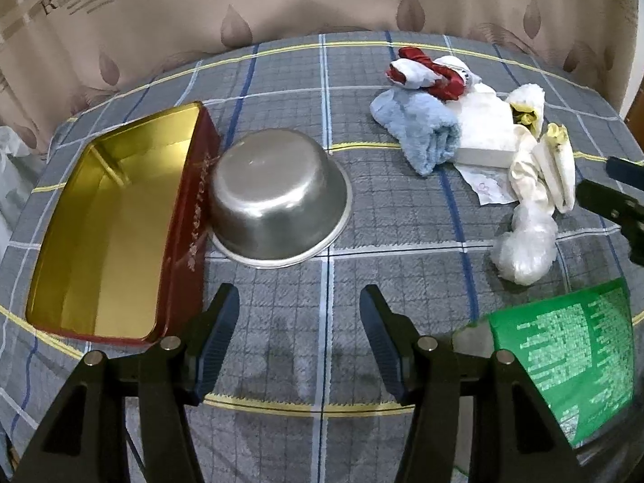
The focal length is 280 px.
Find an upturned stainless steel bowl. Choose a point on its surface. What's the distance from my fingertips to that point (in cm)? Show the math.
Where the fingertips would meet: pixel (297, 286), depth ≈ 13.1 cm
Upturned stainless steel bowl: pixel (278, 198), depth ≈ 18.2 cm
Forward = object depth − fingertip depth = 18.2 − 13.1 = 5.1 cm
Right of the fingertips ≈ -1.2 cm
Down from the fingertips ≈ -4.5 cm
Total distance = √(forward² + right² + down²) = √(5.1² + (-1.2)² + (-4.5)²) = 6.9 cm
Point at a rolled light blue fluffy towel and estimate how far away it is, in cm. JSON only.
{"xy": [420, 129], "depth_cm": 19.3}
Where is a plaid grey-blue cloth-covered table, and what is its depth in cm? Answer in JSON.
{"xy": [303, 309], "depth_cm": 17.6}
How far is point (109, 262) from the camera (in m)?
0.220
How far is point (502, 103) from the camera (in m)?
0.193
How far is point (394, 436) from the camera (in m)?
0.119
